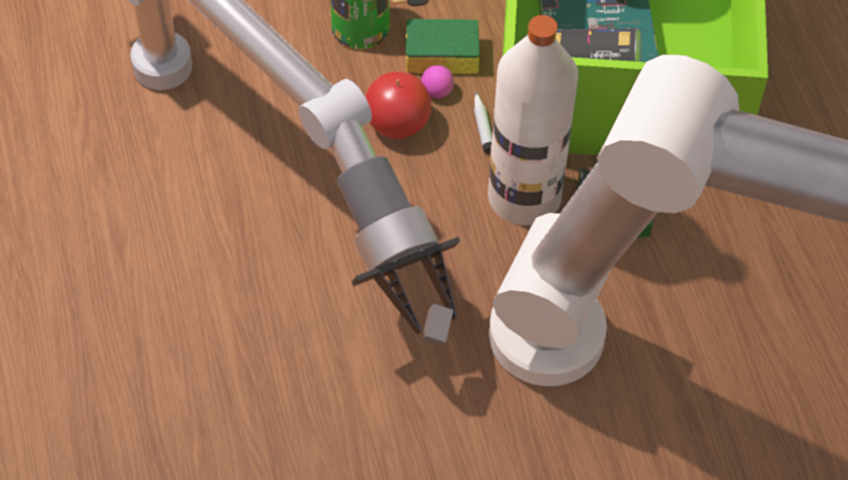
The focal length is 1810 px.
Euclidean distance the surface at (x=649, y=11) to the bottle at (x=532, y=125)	0.39m
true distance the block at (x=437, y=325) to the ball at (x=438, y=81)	0.39m
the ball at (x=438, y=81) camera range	2.21m
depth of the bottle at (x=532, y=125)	1.98m
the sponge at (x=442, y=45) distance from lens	2.24m
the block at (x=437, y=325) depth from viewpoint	1.95m
